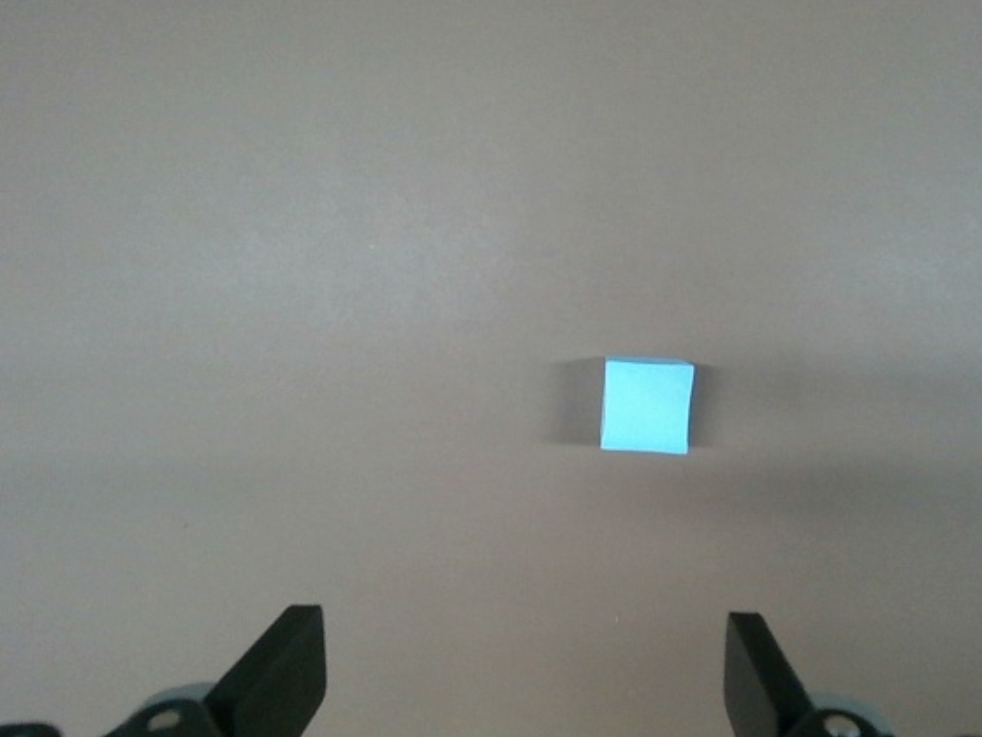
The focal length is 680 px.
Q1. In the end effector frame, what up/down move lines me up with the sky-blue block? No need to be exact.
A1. 32 mm up in the tool frame.

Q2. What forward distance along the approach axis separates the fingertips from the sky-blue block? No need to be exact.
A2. Around 305 mm to go.

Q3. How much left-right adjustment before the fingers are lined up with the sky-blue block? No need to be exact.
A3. Estimate: 63 mm right.

